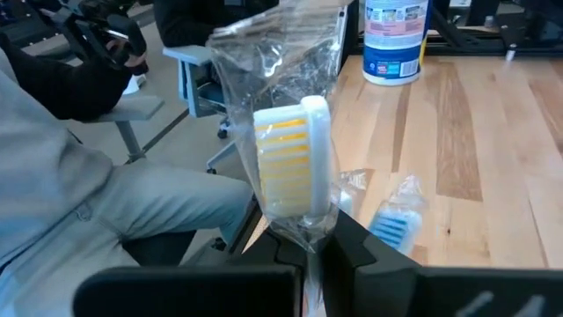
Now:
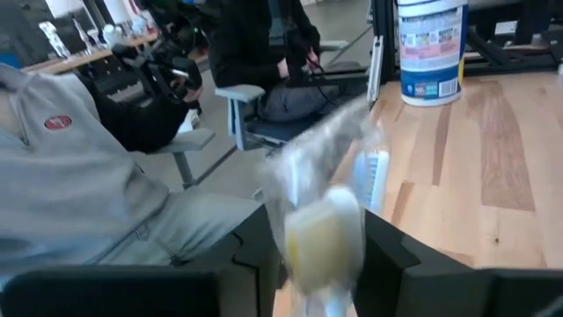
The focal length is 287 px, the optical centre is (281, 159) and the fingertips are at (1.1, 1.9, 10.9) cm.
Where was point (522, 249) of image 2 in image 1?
[470, 240]
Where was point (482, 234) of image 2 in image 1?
[436, 225]
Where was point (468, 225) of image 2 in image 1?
[424, 215]
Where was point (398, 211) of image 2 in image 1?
[358, 199]
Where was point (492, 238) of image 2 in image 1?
[444, 228]
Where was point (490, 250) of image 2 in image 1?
[443, 241]
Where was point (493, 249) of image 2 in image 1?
[446, 240]
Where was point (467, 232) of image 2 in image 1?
[423, 223]
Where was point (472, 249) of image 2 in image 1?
[428, 240]
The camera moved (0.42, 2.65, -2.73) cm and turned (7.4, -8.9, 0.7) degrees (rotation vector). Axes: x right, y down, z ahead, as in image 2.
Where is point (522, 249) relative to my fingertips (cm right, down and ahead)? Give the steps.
Same point in image 1: (470, 240)
Lens distortion: small
Corrected for the turn = (470, 240) rotated by (-7.4, 8.9, -0.7) degrees = (556, 293)
Disparity in y = 293 - 249 = 44 px
Pixels from centre = 293 - 159 = 134 px
Depth = (focal length * move down - pixels from centre * move ahead) / disparity = (287 * 2.65 - 134 * (-2.73)) / 44 = (760.55 - (-365.82)) / 44 = 1126.37 / 44 = 25.6 cm
Right of the camera ~ 21.8 cm
Down from the camera ~ 8.2 cm
From the fingertips = (right, down, depth) - fingertips = (21.8, 8.2, 25.6) - (1.1, 1.9, 10.9) = (20.7, 6.3, 14.7) cm
Is that point where the fingertips would close? no
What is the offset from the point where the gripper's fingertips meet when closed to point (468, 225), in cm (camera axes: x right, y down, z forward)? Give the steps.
Same point in image 1: (424, 215)
Lens distortion: small
Corrected for the turn = (424, 215) rotated by (-7.4, 8.9, -0.7) degrees = (493, 260)
Disparity in y = 260 - 225 = 35 px
Pixels from centre = 260 - 159 = 101 px
Depth = (focal length * move down - pixels from centre * move ahead) / disparity = (287 * 2.65 - 101 * (-2.73)) / 35 = (760.55 - (-275.73)) / 35 = 1036.28 / 35 = 29.6 cm
Right of the camera ~ 19.5 cm
Down from the camera ~ 6.9 cm
From the fingertips = (right, down, depth) - fingertips = (19.5, 6.9, 29.6) - (1.1, 1.9, 10.9) = (18.4, 5.0, 18.7) cm
Is that point where the fingertips would close? no
